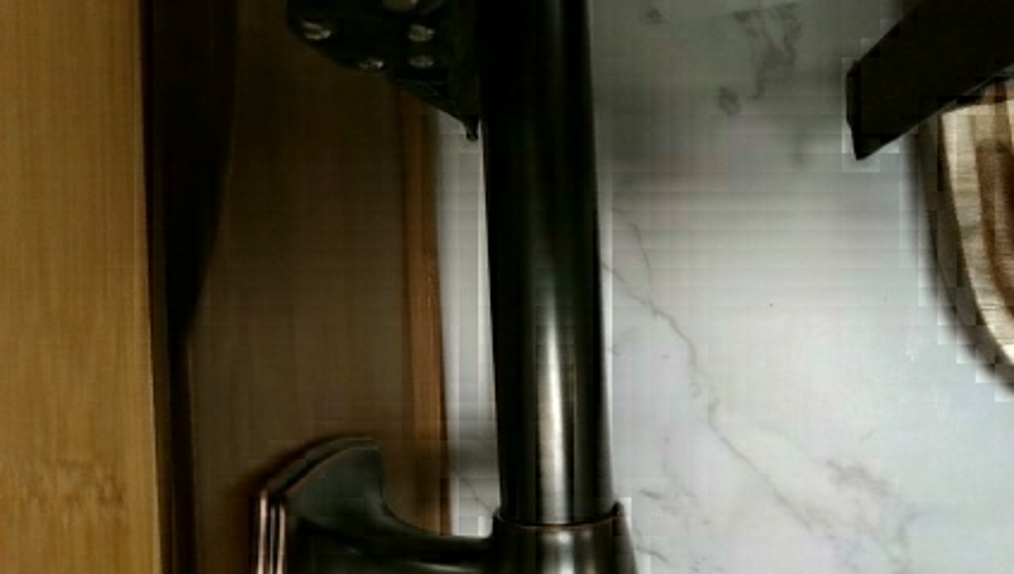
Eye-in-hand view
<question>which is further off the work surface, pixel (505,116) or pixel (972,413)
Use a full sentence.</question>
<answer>The one that's higher is pixel (505,116).</answer>
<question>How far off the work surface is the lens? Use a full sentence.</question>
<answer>The lens's height over the work surface is 8.4in.</answer>
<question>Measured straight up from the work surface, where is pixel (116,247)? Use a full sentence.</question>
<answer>Relative to the work surface, the height of pixel (116,247) is 5.0in.</answer>
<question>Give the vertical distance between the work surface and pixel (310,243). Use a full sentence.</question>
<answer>Pixel (310,243) is 3.0in above the work surface.</answer>
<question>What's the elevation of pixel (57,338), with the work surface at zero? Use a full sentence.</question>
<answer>Measured up from the work surface, pixel (57,338) is at 5.0in.</answer>
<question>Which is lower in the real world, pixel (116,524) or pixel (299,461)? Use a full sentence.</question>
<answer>Of pixel (116,524) and pixel (299,461), pixel (299,461) is lower.</answer>
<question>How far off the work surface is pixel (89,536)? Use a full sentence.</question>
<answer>Measured up from the work surface, pixel (89,536) is at 5.0in.</answer>
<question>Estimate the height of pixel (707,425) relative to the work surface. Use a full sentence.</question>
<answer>Relative to the work surface, the height of pixel (707,425) is 0.0in.</answer>
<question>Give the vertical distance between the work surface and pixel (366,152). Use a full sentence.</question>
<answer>Measured up from the work surface, pixel (366,152) is at 1.9in.</answer>
